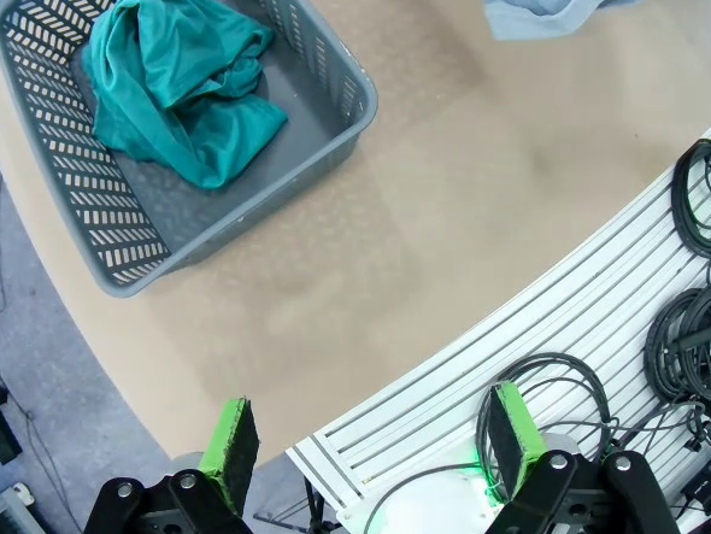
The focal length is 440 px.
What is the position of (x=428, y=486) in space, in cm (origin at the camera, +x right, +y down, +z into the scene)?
(9.7, 29.2, 52.6)

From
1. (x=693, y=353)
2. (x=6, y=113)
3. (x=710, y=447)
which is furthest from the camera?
(x=710, y=447)

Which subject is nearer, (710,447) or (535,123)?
(535,123)

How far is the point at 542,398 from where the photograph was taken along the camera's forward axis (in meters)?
0.544

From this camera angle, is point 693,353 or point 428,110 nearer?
point 428,110

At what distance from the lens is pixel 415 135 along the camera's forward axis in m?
0.380

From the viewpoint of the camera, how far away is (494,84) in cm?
37.7

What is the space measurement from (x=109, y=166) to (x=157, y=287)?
12.4 cm

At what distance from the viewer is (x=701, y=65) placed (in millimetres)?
373

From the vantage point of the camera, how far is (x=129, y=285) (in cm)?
26.7

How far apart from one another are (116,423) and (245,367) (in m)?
1.265

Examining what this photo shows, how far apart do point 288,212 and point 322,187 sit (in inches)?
1.48

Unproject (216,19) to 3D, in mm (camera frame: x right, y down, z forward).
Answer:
(-127, -223, 337)

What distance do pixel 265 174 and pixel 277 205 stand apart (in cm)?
4.6

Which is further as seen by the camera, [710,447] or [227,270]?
[710,447]

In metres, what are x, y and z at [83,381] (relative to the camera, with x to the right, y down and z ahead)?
(-0.961, 0.408, 1.298)

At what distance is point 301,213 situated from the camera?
1.263 feet

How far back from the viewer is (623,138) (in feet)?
1.250

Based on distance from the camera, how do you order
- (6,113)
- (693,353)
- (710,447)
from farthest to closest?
(710,447), (693,353), (6,113)

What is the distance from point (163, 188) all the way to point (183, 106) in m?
0.084

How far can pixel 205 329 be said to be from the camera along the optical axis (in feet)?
1.286

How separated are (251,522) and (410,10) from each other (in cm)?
160.5

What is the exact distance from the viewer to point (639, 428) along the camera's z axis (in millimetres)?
545
